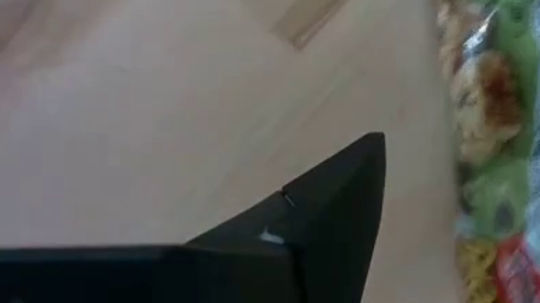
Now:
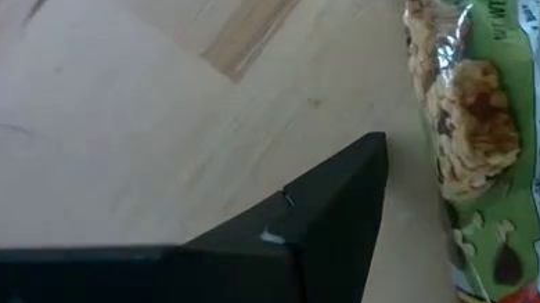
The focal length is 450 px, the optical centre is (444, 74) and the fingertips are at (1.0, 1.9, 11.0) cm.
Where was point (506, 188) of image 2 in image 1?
[508, 155]
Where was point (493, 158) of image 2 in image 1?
[502, 128]
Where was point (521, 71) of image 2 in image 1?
[530, 64]
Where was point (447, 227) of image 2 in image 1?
[458, 182]
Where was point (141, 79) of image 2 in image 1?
[223, 43]
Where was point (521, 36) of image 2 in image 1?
[533, 36]
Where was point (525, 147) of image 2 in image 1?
[527, 123]
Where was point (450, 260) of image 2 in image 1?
[459, 207]
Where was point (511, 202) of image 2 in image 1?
[511, 167]
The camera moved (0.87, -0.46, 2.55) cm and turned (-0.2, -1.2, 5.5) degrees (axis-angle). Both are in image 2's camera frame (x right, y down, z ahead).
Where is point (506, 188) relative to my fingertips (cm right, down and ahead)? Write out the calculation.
In image 1: (508, 155)
Lens distortion: small
Corrected for the turn = (508, 155) rotated by (0.2, 1.2, -5.5) degrees = (525, 147)
Parallax in y = 147 − 188 = -41 px
Pixels from centre = 147 − 74 = 73 px
Depth = (focal length × move down − pixels from centre × move ahead) / parallax = (450 × (-0.46) − 73 × 2.55) / (-41) = (-207 − 186.15) / (-41) = -393.15 / (-41) = 9.6 cm
Right of the camera = (x − centre x) × depth / focal length = (506 − 444) × 9.6 / 450 = 1.3 cm
Down from the camera = (y − centre y) × depth / focal length = (188 − 74) × 9.6 / 450 = 2.4 cm
Offset = (right, down, depth) − fingertips = (1.3, 2.4, 9.6) − (1.0, 1.9, 11.0) = (0.3, 0.5, -1.4) cm
If I closed now, would that point be between the fingertips? yes
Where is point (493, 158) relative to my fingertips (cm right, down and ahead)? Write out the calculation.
In image 1: (502, 128)
Lens distortion: small
Corrected for the turn = (502, 128) rotated by (0.2, 1.2, -5.5) degrees = (516, 120)
Parallax in y = 120 − 158 = -38 px
Pixels from centre = 120 − 74 = 46 px
Depth = (focal length × move down − pixels from centre × move ahead) / parallax = (450 × (-0.46) − 46 × 2.55) / (-38) = (-207 − 117.3) / (-38) = -324.3 / (-38) = 8.5 cm
Right of the camera = (x − centre x) × depth / focal length = (493 − 444) × 8.5 / 450 = 0.9 cm
Down from the camera = (y − centre y) × depth / focal length = (158 − 74) × 8.5 / 450 = 1.6 cm
Offset = (right, down, depth) − fingertips = (0.9, 1.6, 8.5) − (1.0, 1.9, 11.0) = (-0.1, -0.3, -2.5) cm
If I closed now, would that point be between the fingertips? maybe
